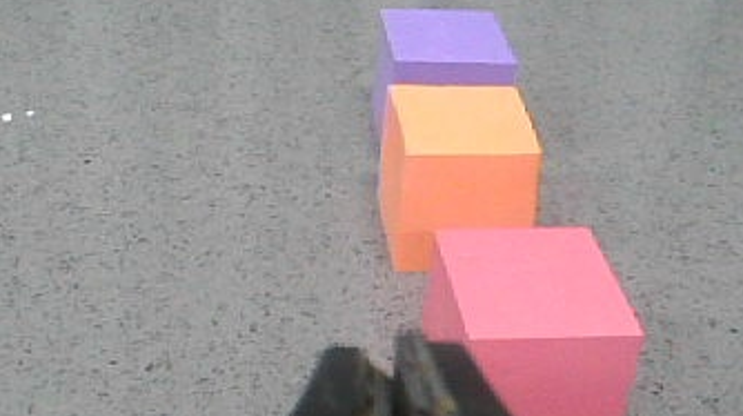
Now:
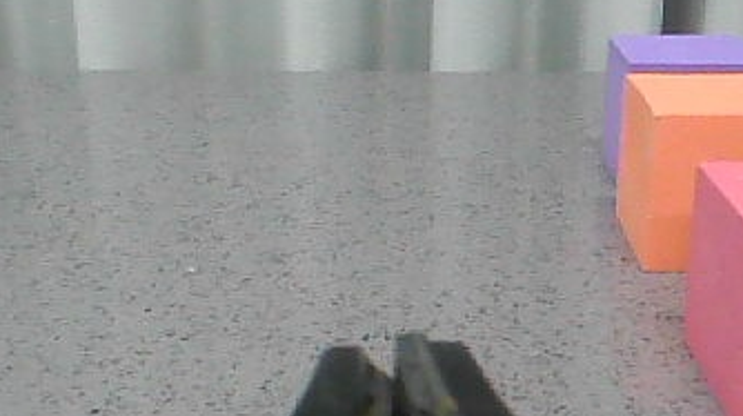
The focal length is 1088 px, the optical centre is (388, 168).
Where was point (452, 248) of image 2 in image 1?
[230, 246]
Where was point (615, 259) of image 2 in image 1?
[372, 256]
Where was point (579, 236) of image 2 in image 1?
[343, 228]
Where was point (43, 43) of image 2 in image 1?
out of view
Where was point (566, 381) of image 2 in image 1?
hidden
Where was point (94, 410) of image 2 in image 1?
out of view
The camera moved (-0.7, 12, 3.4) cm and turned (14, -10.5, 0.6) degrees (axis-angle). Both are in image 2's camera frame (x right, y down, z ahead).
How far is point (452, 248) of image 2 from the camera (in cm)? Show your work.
In image 1: (230, 246)
Lens distortion: small
With the camera's turn undone = (230, 246) rotated by (-14, 10.5, -0.6) degrees = (431, 523)
Shift in y = 523 − 248 = 275 px
Pixels from centre = 523 − 168 = 355 px
Depth = (focal length × move down − pixels from centre × move ahead) ÷ shift = (1088 × 12 − 355 × 3.4) ÷ 275 = (13056 − 1207) ÷ 275 = 11849 ÷ 275 = 43.1 cm
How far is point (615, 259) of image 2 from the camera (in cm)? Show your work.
In image 1: (372, 256)
Lens distortion: small
With the camera's turn undone = (372, 256) rotated by (-14, 10.5, -0.6) degrees = (581, 538)
Shift in y = 538 − 259 = 279 px
Pixels from centre = 538 − 168 = 370 px
Depth = (focal length × move down − pixels from centre × move ahead) ÷ shift = (1088 × 12 − 370 × 3.4) ÷ 279 = (13056 − 1258) ÷ 279 = 11798 ÷ 279 = 42.3 cm
